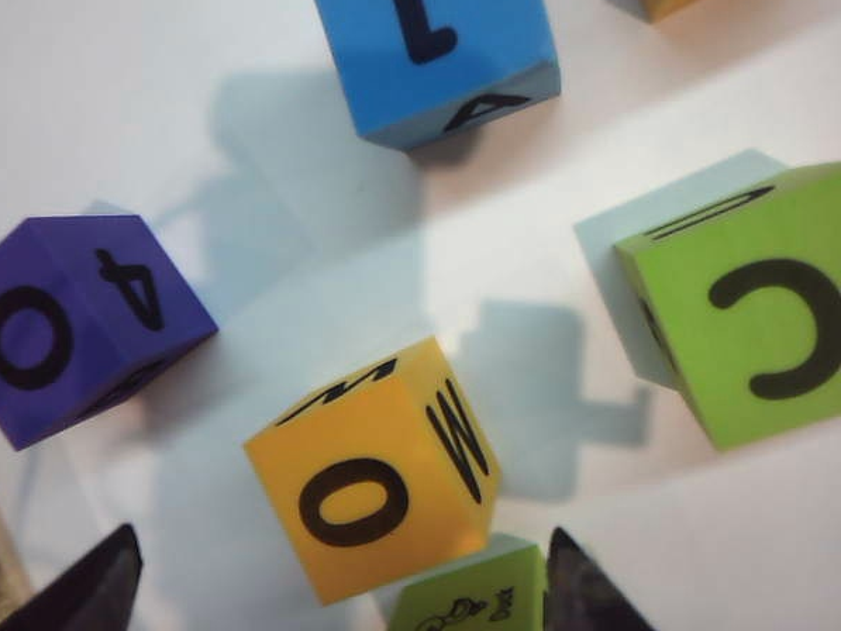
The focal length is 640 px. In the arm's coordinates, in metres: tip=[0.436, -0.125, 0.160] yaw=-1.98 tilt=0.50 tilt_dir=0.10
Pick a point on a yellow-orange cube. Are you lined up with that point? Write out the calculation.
Yellow-orange cube: pixel (379, 472)
Going straight down, the gripper lands at: (443, 417)
Offset right in the image ≈ -0.015 m
Offset up in the image ≈ -0.014 m
Image right, in the arm's axes = (cos(yaw), sin(yaw)) = (cos(-1.98), sin(-1.98)) = (-0.398, -0.917)
Image up, in the arm's axes = (-sin(yaw), cos(yaw)) = (0.917, -0.398)
Move = offset right · image right + offset up · image up = -0.015 · (-0.398, -0.917) + (-0.014) · (0.917, -0.398) = (-0.007, 0.019) m
New position = tip + move = (0.436, -0.125) + (-0.007, 0.019) = (0.429, -0.106) m
Length of the move = √((-0.007)² + 0.019²) = 0.02025 m
Lined up (within 0.02 m)? 0.02025 ≥ 0.02, so no
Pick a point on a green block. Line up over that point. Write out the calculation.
Green block: pixel (736, 279)
Going straight down, the gripper lands at: (443, 417)
Offset right in the image ≈ 0.066 m
Offset up in the image ≈ 0.039 m
Image right, in the arm's axes = (cos(yaw), sin(yaw)) = (cos(-1.98), sin(-1.98)) = (-0.398, -0.917)
Image up, in the arm's axes = (-sin(yaw), cos(yaw)) = (0.917, -0.398)
Move = offset right · image right + offset up · image up = 0.066 · (-0.398, -0.917) + 0.039 · (0.917, -0.398) = (0.009, -0.076) m
New position = tip + move = (0.436, -0.125) + (0.009, -0.076) = (0.445, -0.201) m
Length of the move = √(0.009² + (-0.076)²) = 0.077 m
Lined up before the move (within 0.02 m)? 0.077 ≥ 0.02, so no
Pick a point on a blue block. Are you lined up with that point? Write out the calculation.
Blue block: pixel (441, 38)
Going straight down, the gripper lands at: (443, 417)
Offset right in the image ≈ 0.000 m
Offset up in the image ≈ 0.093 m
Image right, in the arm's axes = (cos(yaw), sin(yaw)) = (cos(-1.98), sin(-1.98)) = (-0.398, -0.917)
Image up, in the arm's axes = (-sin(yaw), cos(yaw)) = (0.917, -0.398)
Move = offset right · image right + offset up · image up = 0.000 · (-0.398, -0.917) + 0.093 · (0.917, -0.398) = (0.085, -0.037) m
New position = tip + move = (0.436, -0.125) + (0.085, -0.037) = (0.521, -0.162) m
Length of the move = √(0.085² + (-0.037)²) = 0.093 m
Lined up (within 0.02 m)? 0.093 ≥ 0.02, so no
